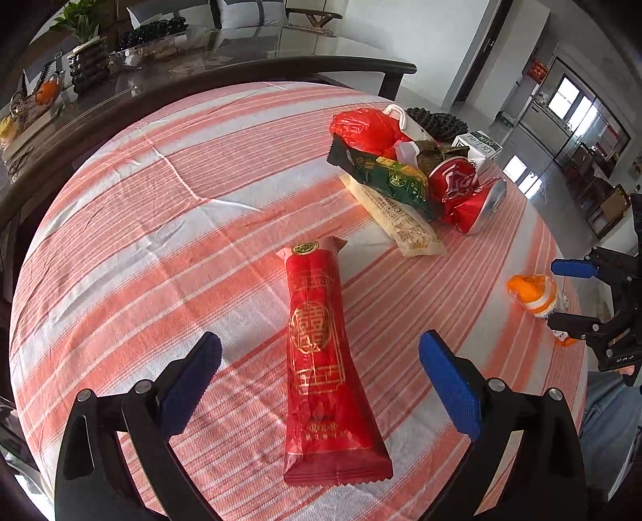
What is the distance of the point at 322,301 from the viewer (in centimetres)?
10.5

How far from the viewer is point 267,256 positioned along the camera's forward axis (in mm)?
149

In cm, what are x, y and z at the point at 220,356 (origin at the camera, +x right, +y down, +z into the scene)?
(-4.9, 4.3, 10.8)

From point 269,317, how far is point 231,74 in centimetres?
37.1

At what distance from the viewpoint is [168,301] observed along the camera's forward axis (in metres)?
0.122

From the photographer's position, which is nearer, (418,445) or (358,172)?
(418,445)

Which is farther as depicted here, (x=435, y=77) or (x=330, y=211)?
(x=435, y=77)

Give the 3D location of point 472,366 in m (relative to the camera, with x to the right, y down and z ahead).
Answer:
(0.059, 0.038, 0.077)

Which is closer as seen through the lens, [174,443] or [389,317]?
[174,443]

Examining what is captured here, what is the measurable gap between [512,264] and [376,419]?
0.204 metres

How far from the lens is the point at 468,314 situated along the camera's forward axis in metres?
0.155

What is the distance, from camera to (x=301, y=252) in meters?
0.123

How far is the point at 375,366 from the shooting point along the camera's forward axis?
0.415 ft

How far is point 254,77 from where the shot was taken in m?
0.301

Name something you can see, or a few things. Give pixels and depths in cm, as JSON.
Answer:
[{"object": "long red wrapper", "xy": [325, 360], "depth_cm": 9.0}, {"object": "striped tablecloth", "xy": [120, 240], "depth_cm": 13.3}]

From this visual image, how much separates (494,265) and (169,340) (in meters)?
0.257

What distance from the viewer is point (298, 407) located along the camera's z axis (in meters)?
0.083

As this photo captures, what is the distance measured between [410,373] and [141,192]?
238 millimetres
